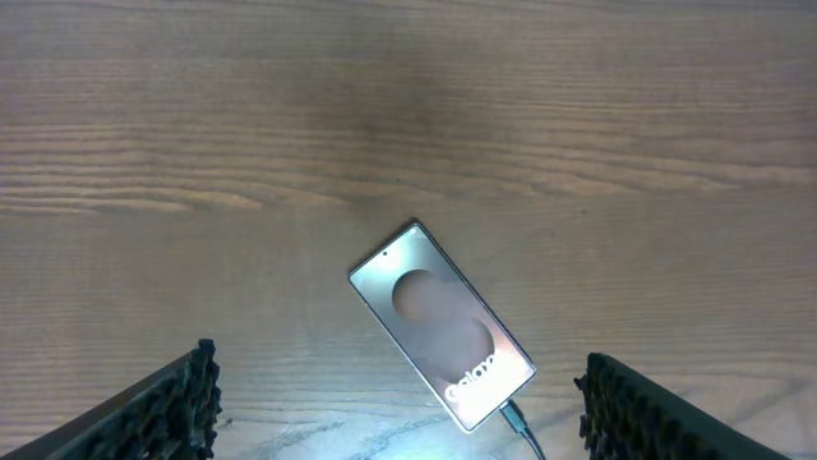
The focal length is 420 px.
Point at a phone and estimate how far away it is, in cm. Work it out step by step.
Location: (457, 345)
Opposite edges: (381, 248), (503, 403)
Size in the image = sqrt((503 - 381)**2 + (403 - 248)**2) = 197 px
Physical size ~ 16.2 cm
Distance = focal length * physical size / size in the image = 420 * 16.2 / 197 = 34.5 cm
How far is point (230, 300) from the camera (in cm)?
34.6
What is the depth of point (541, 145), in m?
0.390
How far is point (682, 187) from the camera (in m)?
0.393
